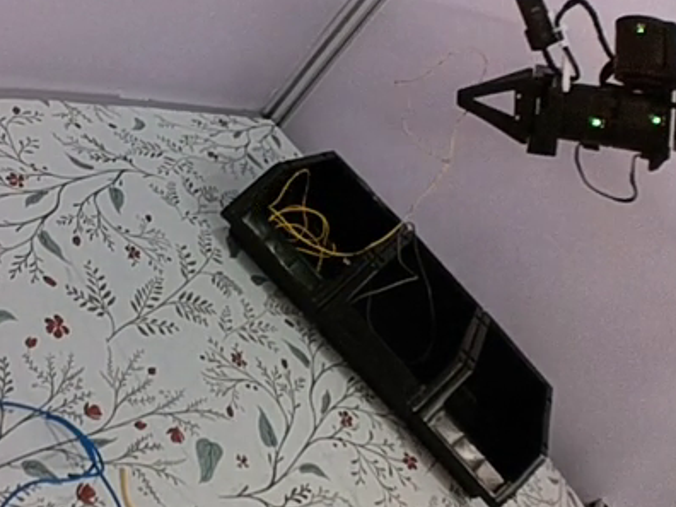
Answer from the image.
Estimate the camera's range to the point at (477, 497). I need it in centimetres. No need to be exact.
It's 50cm away.

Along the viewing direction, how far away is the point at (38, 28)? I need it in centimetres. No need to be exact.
44cm, roughly.

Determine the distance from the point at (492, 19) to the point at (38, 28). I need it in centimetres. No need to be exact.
55cm or so.

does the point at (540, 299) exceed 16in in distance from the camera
Yes

